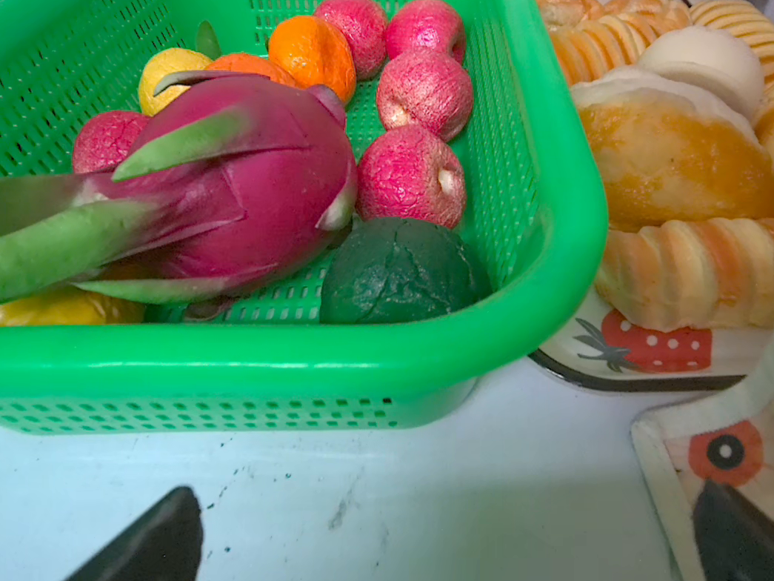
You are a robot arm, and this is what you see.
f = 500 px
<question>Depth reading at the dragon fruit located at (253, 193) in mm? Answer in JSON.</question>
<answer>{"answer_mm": 183}</answer>
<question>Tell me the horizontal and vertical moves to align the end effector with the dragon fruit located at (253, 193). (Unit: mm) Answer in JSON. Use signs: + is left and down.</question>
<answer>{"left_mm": 70, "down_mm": -17}</answer>
